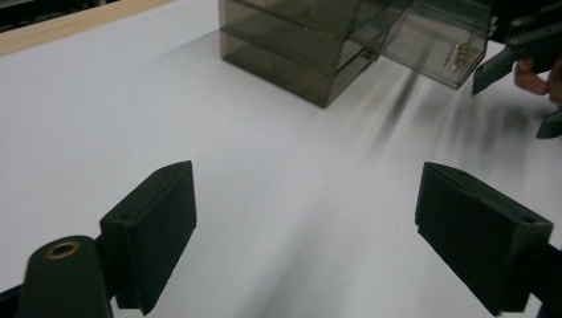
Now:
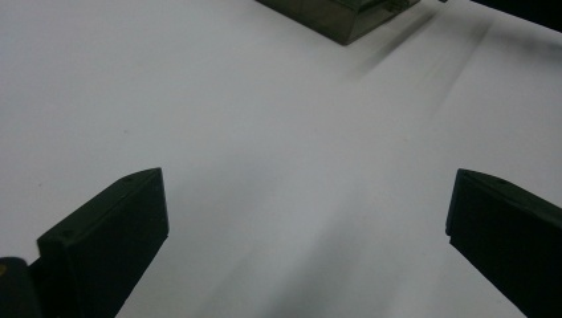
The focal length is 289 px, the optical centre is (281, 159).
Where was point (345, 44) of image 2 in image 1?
[324, 106]
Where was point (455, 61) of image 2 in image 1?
[440, 109]
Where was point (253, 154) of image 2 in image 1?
[232, 280]
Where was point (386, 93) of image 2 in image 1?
[372, 165]
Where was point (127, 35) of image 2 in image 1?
[86, 131]
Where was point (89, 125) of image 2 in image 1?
hidden
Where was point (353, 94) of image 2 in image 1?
[337, 173]
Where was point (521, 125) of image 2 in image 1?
[517, 183]
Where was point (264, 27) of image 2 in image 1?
[236, 96]
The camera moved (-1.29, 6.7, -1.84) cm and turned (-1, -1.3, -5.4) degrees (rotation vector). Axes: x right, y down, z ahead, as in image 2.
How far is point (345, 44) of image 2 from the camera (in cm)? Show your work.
In image 1: (324, 106)
Lens distortion: small
Corrected for the turn = (324, 106) rotated by (1, 1.3, 5.4) degrees = (336, 105)
Disparity in y = 105 - 44 = 61 px
Pixels from centre = 105 - 159 = -54 px
Depth = (focal length * move down - pixels from centre * move ahead) / disparity = (289 * 6.7 - (-54) * (-1.84)) / 61 = (1936.3 - 99.36) / 61 = 1836.94 / 61 = 30.1 cm
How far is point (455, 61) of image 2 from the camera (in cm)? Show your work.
In image 1: (440, 109)
Lens distortion: small
Corrected for the turn = (440, 109) rotated by (1, 1.3, 5.4) degrees = (453, 119)
Disparity in y = 119 - 61 = 58 px
Pixels from centre = 119 - 159 = -40 px
Depth = (focal length * move down - pixels from centre * move ahead) / disparity = (289 * 6.7 - (-40) * (-1.84)) / 58 = (1936.3 - 73.6) / 58 = 1862.7 / 58 = 32.1 cm
